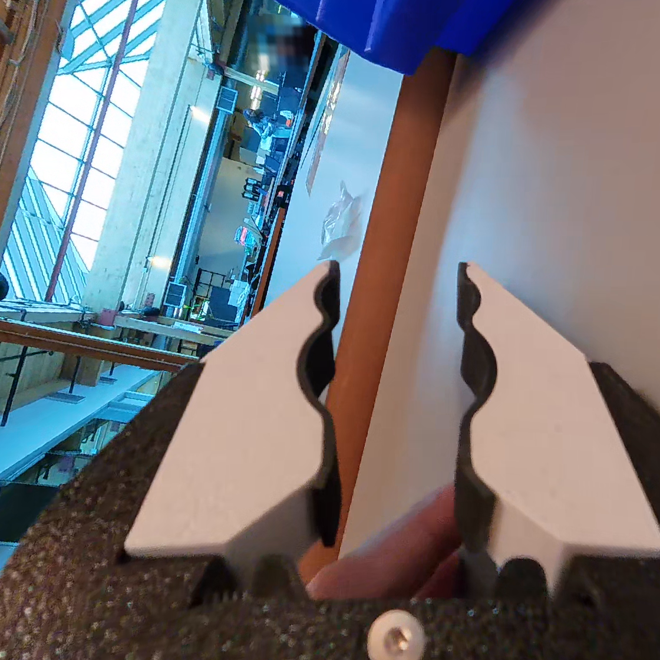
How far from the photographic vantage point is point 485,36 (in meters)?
0.22

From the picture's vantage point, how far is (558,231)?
127 millimetres

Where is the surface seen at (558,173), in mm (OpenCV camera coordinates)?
(70, -48, 134)

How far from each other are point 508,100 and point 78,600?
7.86 inches

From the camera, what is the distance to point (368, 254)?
262mm

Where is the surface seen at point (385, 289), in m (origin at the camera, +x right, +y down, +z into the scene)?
(0.033, -0.023, 0.261)

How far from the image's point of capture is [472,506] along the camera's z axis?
72mm

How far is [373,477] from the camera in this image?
0.23 m

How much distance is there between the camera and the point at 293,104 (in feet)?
14.56

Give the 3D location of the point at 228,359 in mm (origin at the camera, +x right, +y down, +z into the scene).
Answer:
(-19, 6, 100)

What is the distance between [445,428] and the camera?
0.552 feet

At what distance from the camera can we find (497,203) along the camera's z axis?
0.557 feet

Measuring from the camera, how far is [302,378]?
0.306ft
